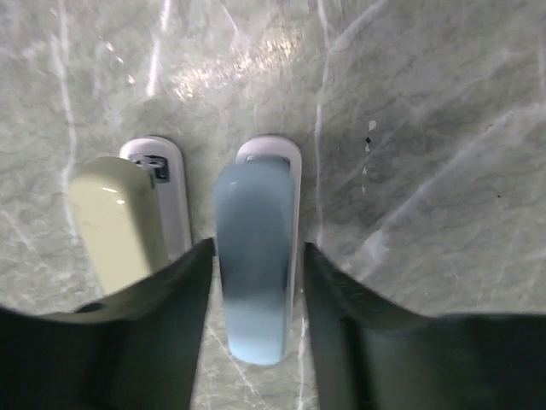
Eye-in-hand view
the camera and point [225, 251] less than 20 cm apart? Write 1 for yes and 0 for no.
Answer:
1
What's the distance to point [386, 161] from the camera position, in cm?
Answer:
15.0 cm
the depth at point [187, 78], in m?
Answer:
0.149 m
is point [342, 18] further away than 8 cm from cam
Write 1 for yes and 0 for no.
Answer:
1
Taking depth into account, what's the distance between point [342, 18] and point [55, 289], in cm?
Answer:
23.0 cm
